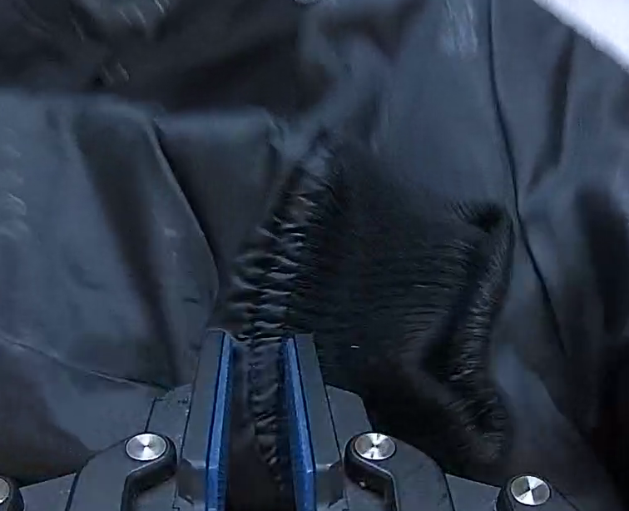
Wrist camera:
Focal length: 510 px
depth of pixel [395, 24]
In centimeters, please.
Somewhere near 18.0 cm.
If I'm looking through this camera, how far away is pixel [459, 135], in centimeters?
Looks like 15.2 cm.
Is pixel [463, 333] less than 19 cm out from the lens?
yes
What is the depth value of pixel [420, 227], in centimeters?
The camera is 12.9 cm from pixel [420, 227].
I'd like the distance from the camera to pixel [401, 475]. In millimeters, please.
Close to 73 mm.
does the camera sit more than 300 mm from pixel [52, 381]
no
